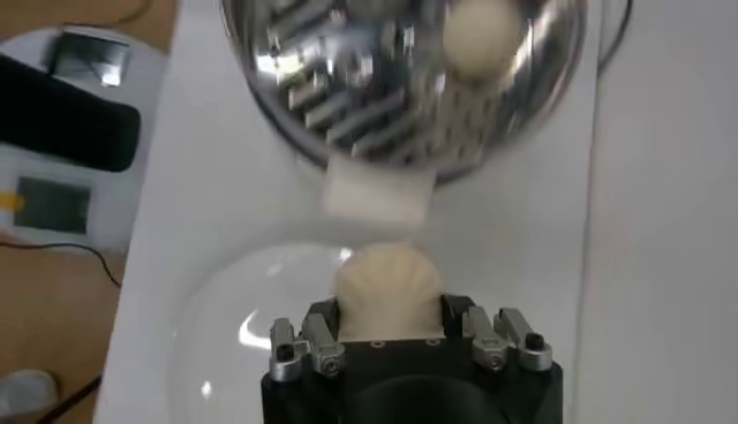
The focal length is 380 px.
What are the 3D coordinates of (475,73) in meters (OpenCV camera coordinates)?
(0.098, -0.138, 0.357)

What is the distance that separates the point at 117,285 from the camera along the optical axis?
3.446 feet

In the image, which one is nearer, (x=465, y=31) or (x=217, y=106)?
(x=465, y=31)

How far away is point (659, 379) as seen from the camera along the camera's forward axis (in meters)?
0.45

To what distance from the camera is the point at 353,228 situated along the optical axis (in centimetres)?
49.5

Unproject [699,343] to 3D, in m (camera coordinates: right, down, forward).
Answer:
(0.373, 0.142, 0.428)

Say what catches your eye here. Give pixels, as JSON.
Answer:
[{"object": "bun", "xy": [386, 284]}]

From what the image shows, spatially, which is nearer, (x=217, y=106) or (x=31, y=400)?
(x=217, y=106)

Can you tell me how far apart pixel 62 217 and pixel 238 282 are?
72.3 cm

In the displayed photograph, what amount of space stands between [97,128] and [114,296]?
1.548ft

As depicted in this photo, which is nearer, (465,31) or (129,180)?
(465,31)

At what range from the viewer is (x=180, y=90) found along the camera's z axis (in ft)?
1.57

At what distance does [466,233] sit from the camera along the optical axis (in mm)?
518

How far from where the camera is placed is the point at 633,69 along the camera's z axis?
1.839ft

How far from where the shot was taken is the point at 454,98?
1.211 ft

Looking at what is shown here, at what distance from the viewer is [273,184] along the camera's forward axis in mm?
484

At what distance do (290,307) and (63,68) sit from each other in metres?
0.98

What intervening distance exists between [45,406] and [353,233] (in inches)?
42.76
